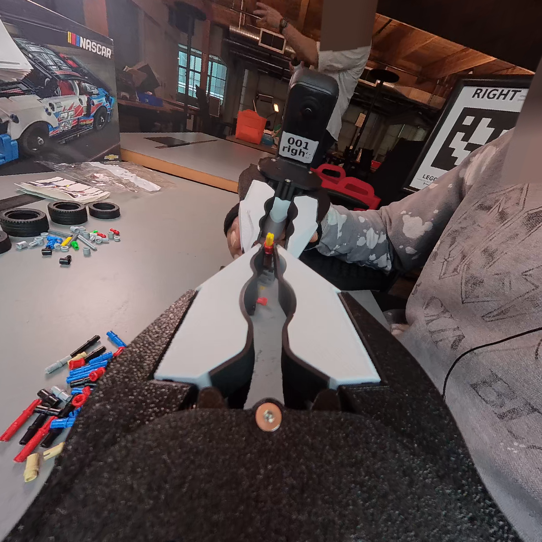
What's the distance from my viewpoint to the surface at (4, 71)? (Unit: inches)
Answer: 11.5 inches
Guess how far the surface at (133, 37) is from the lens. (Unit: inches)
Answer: 136.4 inches
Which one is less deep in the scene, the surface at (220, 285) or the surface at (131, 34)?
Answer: the surface at (220, 285)
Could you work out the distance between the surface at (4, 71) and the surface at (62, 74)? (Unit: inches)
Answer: 7.5 inches
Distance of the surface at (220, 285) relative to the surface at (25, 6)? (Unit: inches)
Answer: 24.3 inches
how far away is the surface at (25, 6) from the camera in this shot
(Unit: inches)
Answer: 14.1 inches
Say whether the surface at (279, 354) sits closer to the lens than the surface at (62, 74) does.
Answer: yes
